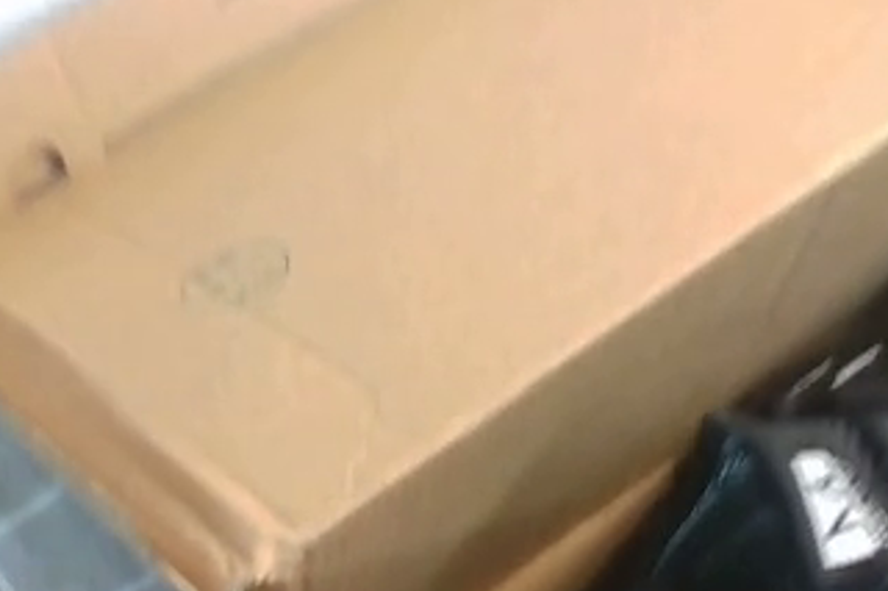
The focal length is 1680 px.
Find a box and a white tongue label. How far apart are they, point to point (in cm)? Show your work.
Box: pixel (367, 234), depth ≈ 44.1 cm
White tongue label: pixel (850, 525), depth ≈ 39.7 cm
Difference in the image plane ≈ 13.3 cm
Depth difference = 44.1 - 39.7 = 4.4 cm
Distance = √(difference in the image plane² + depth difference²) = √(13.3² + 4.4²) = 14.0 cm
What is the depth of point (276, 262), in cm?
44.2
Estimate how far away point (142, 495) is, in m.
0.383
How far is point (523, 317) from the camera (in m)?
0.400
